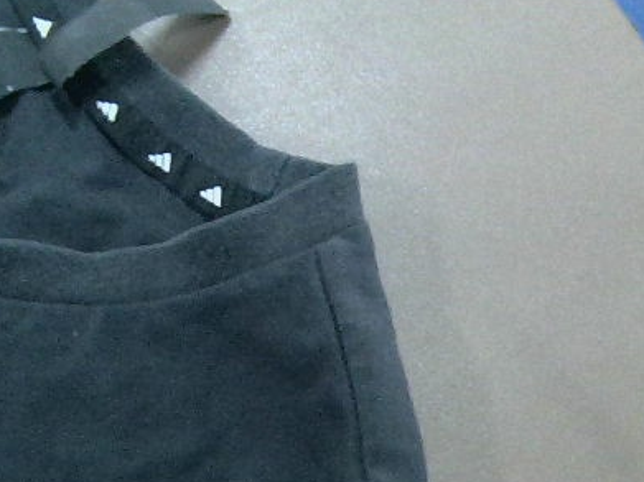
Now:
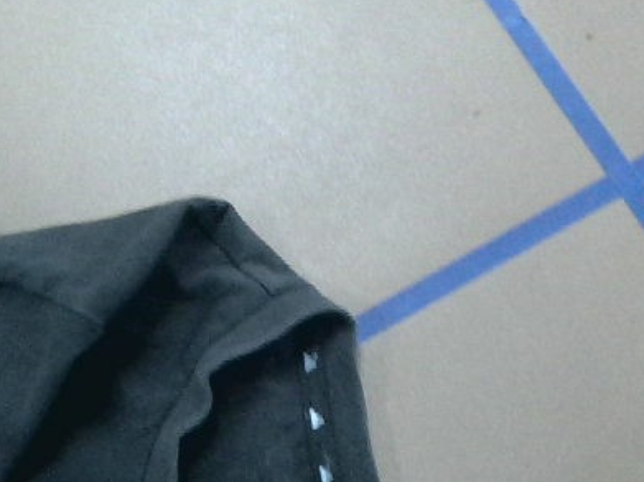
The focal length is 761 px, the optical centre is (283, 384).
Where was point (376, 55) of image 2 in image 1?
out of view
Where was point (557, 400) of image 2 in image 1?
out of view
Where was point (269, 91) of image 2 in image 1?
out of view
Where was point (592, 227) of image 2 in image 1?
out of view
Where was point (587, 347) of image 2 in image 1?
out of view
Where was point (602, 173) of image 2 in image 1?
out of view
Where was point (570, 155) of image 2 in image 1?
out of view
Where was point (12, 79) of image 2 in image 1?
out of view
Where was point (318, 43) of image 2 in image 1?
out of view
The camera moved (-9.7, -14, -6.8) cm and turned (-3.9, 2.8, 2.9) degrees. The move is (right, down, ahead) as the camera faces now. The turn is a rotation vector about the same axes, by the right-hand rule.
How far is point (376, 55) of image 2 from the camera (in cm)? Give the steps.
Match in image 1: out of view, so can't triangulate
Depth ≈ 30.4 cm
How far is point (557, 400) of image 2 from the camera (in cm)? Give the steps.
Match in image 1: out of view, so can't triangulate
Depth ≈ 27.3 cm
